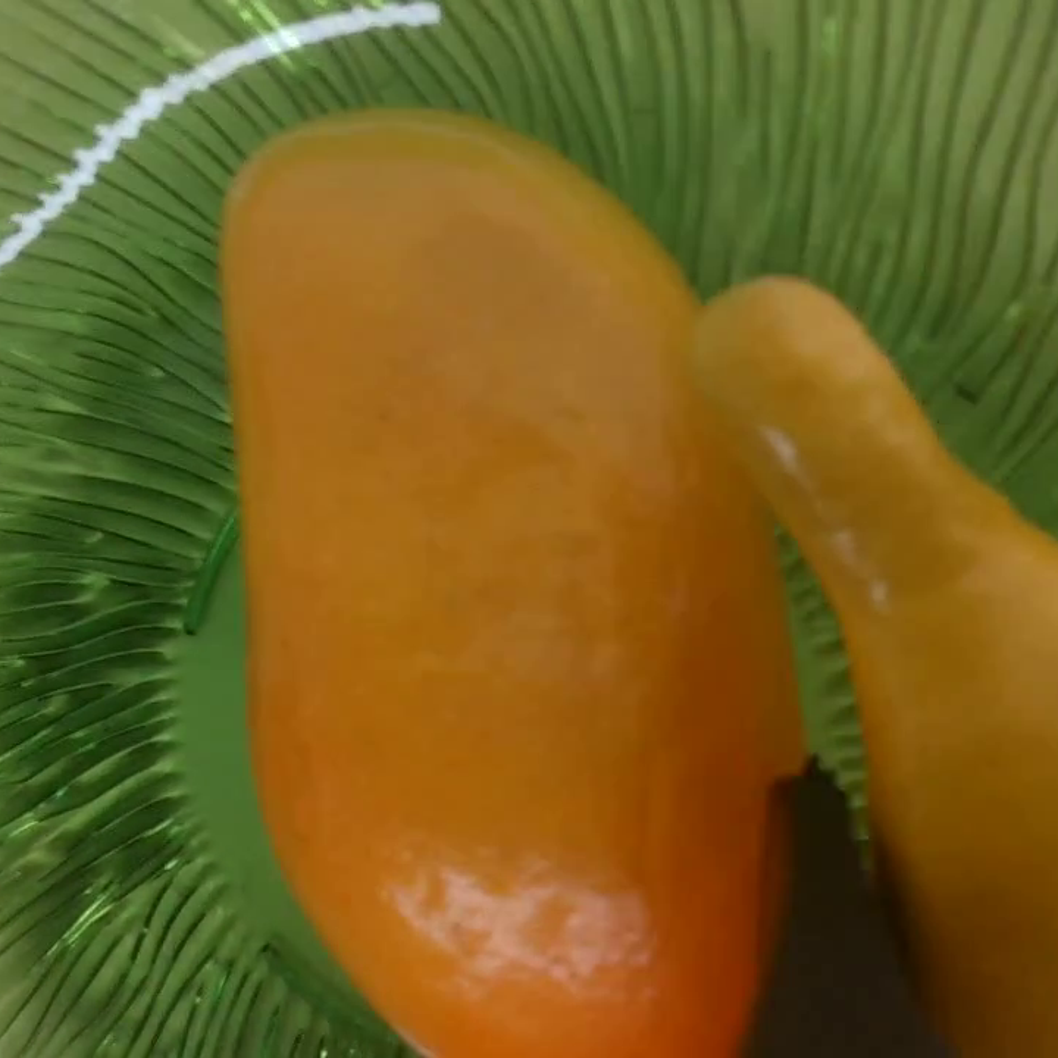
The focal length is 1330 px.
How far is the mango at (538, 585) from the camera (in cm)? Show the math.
Real size ≈ 6.0 cm
Edges: (243, 602), (778, 572)
Apparent size = sqrt((778 - 243)^2 + (602 - 572)^2) = 536 px
Distance = focal length * real size / apparent size = 1330 * 6.0 / 536 = 14.9 cm
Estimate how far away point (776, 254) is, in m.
0.169
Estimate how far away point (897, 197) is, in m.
0.157
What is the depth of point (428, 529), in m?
0.137
